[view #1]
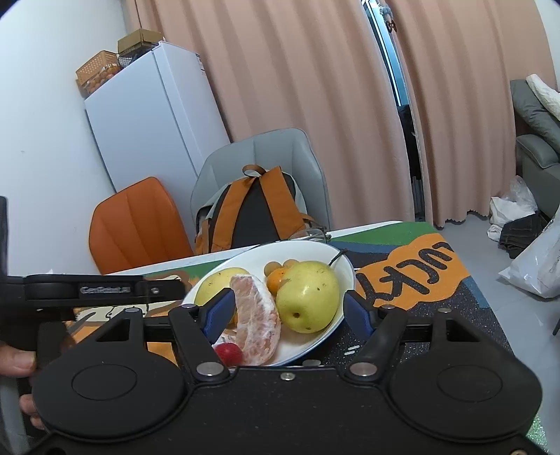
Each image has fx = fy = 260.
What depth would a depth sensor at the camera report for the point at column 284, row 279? 24.1 centimeters
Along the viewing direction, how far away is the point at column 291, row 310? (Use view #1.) 22.1 centimeters
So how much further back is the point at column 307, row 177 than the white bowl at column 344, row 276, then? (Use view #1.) 44.2 centimeters
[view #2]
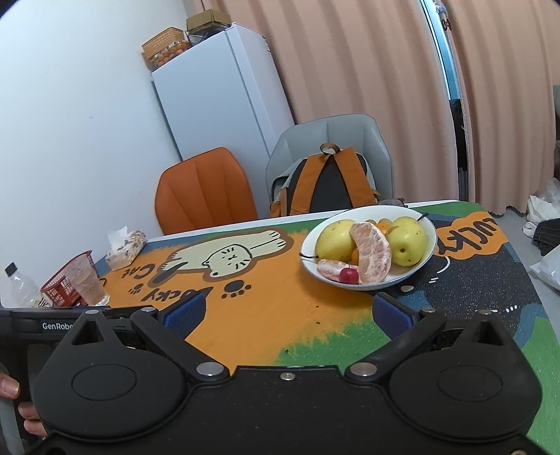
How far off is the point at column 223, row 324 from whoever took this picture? 36.3 centimeters
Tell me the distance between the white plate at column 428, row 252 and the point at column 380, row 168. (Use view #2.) 51.2 centimeters
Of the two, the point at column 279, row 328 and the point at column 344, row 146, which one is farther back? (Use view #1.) the point at column 344, row 146
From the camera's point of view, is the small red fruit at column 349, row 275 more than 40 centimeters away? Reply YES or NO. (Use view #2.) NO
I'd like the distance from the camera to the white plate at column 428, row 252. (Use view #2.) 30.9 centimeters
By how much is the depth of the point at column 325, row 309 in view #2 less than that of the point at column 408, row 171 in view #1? 105.2 centimeters
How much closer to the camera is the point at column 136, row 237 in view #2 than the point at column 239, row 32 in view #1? 40.1 centimeters
